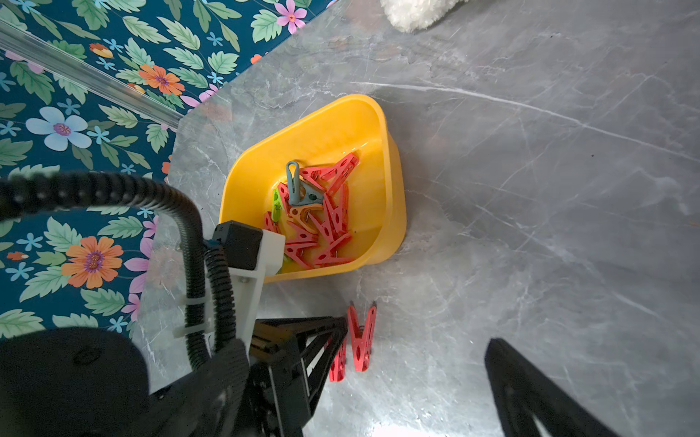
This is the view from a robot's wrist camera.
From the end effector fingertips to the red clothespin at (x=360, y=341) it is 15.9 centimeters.
